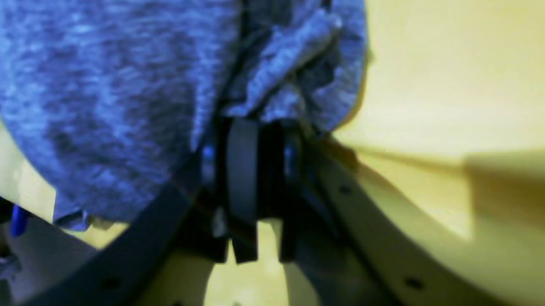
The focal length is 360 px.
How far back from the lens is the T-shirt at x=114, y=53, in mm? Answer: Close to 109 millimetres.
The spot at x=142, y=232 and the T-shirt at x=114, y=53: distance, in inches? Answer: 2.5 inches or so.
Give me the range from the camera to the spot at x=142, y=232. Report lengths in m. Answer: 0.073 metres.
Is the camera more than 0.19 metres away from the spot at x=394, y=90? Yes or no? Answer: no
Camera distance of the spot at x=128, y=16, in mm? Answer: Its depth is about 106 millimetres.
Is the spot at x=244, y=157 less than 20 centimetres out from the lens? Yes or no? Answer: yes
